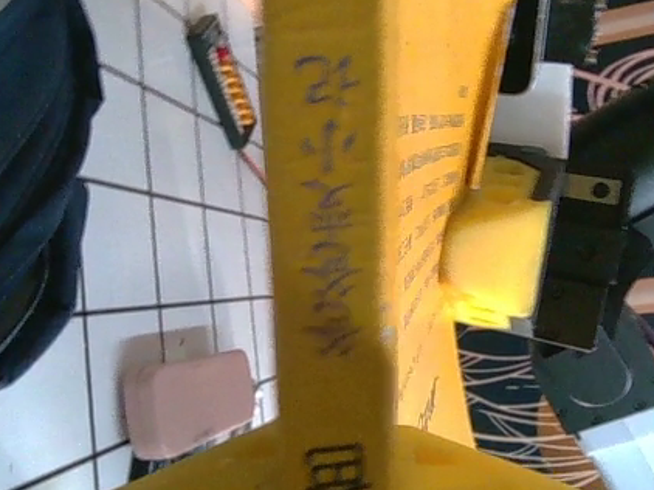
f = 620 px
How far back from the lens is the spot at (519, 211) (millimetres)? 163
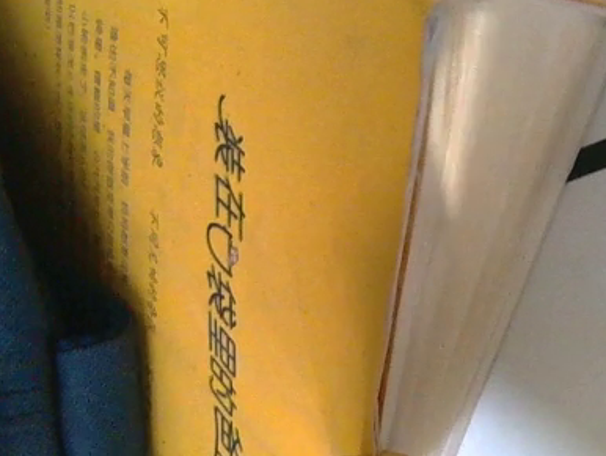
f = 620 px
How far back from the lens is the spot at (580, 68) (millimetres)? 82
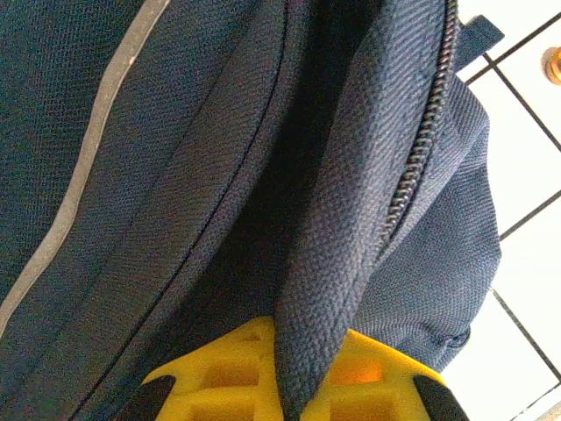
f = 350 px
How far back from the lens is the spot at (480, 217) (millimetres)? 92
